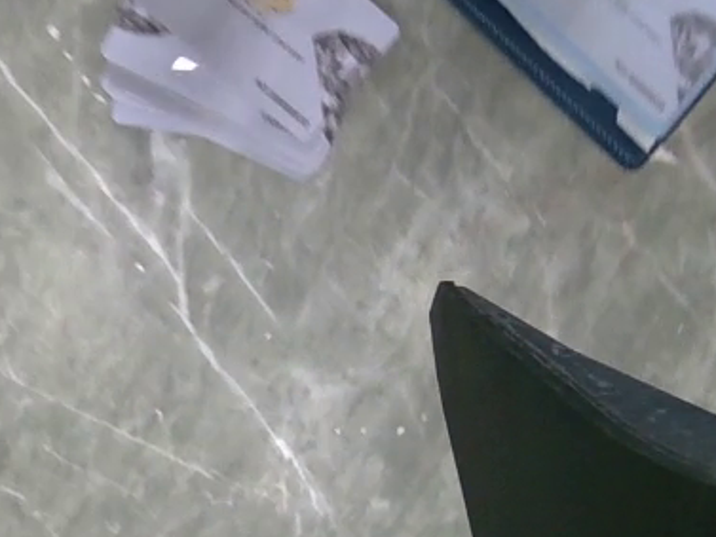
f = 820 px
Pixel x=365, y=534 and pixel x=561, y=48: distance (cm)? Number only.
21.2
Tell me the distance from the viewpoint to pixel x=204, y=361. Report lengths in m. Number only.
0.330
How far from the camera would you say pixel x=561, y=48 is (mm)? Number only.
292
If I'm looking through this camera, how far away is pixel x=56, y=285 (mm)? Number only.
312
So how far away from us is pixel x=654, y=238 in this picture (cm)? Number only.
34.2
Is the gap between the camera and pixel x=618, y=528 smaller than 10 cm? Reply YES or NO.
YES
